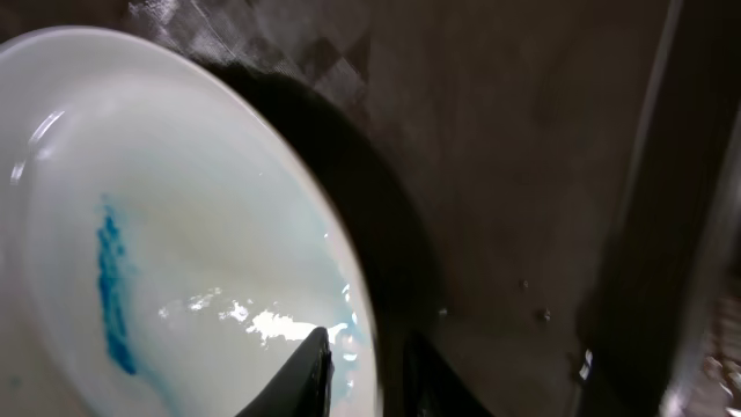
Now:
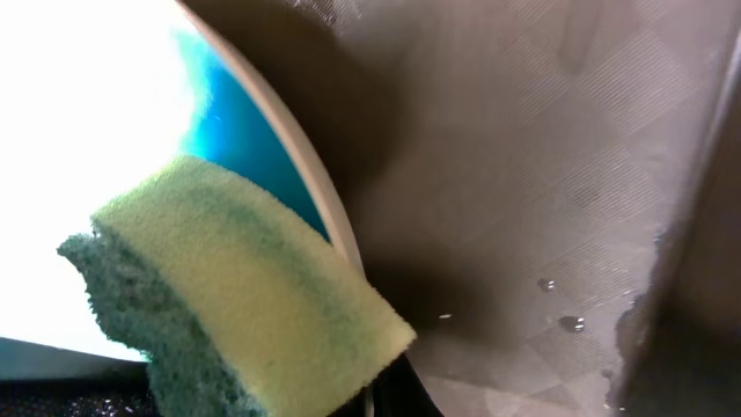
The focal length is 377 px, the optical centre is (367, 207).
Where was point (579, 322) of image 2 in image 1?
[547, 314]
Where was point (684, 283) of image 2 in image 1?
[620, 280]
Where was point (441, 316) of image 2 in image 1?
[440, 311]
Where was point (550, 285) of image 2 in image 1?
[525, 284]
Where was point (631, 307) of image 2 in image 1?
[584, 299]
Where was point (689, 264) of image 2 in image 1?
[623, 267]
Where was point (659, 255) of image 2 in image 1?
[602, 260]
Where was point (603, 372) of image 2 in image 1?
[567, 354]
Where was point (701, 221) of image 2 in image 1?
[629, 235]
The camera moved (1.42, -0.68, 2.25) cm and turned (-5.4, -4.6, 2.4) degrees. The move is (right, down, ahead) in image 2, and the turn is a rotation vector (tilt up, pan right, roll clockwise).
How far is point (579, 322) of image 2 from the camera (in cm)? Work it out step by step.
Same point in image 1: (547, 314)
Lens distortion: small
Corrected for the turn = (547, 314) rotated by (5.4, 4.6, -2.4) degrees = (585, 272)
Parallax in y = 272 - 322 = -50 px
Pixels from centre = 272 - 207 = 65 px
Depth = (focal length * move down - pixels from centre * move ahead) / parallax = (377 * (-0.68) - 65 * 2.25) / (-50) = (-256.36 - 146.25) / (-50) = -402.61 / (-50) = 8.1 cm
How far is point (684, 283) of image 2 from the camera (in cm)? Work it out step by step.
Same point in image 1: (620, 280)
Lens distortion: small
Corrected for the turn = (620, 280) rotated by (5.4, 4.6, -2.4) degrees = (665, 235)
Parallax in y = 235 - 283 = -48 px
Pixels from centre = 235 - 207 = 28 px
Depth = (focal length * move down - pixels from centre * move ahead) / parallax = (377 * (-0.68) - 28 * 2.25) / (-48) = (-256.36 - 63) / (-48) = -319.36 / (-48) = 6.7 cm
